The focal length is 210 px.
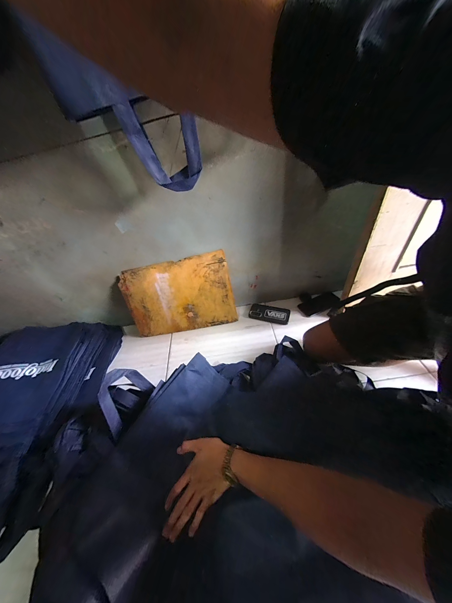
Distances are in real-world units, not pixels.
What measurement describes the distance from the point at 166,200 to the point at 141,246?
17.2 cm

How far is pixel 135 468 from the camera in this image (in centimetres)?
44.1

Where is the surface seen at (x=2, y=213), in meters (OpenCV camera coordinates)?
(-0.624, -0.247, 0.576)

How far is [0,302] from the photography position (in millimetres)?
759

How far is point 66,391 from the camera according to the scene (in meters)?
0.62

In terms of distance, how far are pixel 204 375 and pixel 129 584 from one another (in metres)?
0.35

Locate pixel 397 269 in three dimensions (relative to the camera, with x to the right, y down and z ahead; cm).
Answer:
(52.6, -9.8, 63.0)

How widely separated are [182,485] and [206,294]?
53.7 centimetres

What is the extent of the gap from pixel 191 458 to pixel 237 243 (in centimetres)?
61.9

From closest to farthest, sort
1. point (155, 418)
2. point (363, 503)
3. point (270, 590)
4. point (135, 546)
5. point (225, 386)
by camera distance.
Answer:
point (363, 503)
point (270, 590)
point (135, 546)
point (155, 418)
point (225, 386)

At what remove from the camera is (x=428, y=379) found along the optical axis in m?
0.58

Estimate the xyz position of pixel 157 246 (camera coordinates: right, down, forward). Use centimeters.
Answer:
(-22.6, -18.2, 67.9)

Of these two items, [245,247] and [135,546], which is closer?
[135,546]

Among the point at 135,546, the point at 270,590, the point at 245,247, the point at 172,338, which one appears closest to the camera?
the point at 270,590

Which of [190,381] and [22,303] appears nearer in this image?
[190,381]

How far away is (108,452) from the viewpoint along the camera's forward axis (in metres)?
0.46

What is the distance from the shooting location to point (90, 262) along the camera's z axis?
2.318 feet

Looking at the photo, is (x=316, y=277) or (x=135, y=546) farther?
(x=316, y=277)

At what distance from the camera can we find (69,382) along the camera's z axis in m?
0.64

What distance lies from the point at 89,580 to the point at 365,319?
0.74 metres

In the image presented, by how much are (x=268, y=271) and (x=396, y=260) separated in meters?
0.39

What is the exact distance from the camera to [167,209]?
0.61m

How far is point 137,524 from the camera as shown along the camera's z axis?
38.0 cm
